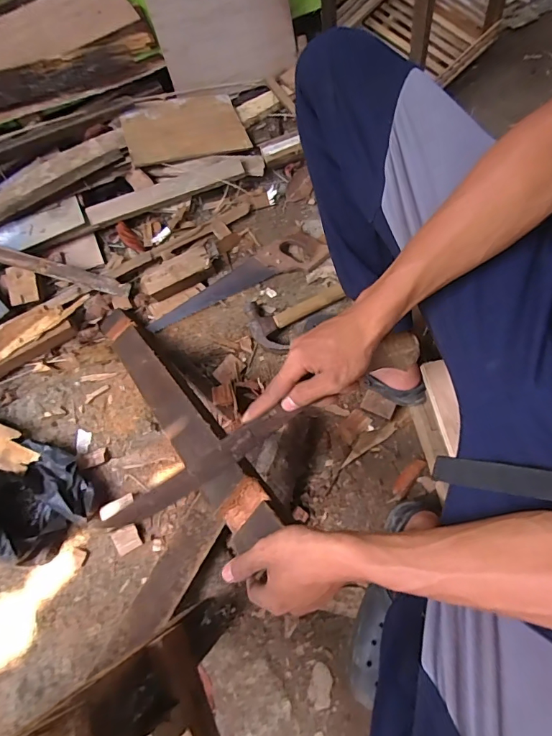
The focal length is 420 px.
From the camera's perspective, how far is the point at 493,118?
99.1 cm

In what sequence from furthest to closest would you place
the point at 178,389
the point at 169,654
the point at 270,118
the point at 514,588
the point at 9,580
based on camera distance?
the point at 270,118
the point at 9,580
the point at 178,389
the point at 169,654
the point at 514,588

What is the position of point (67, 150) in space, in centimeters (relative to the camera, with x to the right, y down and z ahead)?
(-44.1, -47.4, 90.5)

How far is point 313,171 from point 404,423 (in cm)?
46.9

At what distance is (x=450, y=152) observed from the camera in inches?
16.49

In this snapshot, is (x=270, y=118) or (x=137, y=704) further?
(x=270, y=118)

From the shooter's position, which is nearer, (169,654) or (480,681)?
(480,681)

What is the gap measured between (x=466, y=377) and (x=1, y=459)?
0.78 m

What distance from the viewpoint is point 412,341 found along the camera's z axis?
17.69 inches

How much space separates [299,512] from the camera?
74.3 centimetres

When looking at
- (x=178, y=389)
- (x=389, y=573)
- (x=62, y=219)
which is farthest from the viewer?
(x=62, y=219)

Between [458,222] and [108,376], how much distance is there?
0.70 m

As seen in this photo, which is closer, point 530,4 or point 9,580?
point 9,580

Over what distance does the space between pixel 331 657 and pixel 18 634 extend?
48.8 cm

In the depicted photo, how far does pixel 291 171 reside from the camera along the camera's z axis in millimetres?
945

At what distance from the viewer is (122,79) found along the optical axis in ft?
3.01

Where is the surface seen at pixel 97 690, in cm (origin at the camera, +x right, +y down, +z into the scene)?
(-13.9, 25.1, 37.3)

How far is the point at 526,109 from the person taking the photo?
0.99 m

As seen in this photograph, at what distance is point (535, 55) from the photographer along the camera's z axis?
1023 millimetres

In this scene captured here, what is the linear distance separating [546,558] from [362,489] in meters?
0.46

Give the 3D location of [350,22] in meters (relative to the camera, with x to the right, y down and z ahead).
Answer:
(0.194, -0.895, 1.002)

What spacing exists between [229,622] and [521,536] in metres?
0.54

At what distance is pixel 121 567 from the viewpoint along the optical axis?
0.74 m
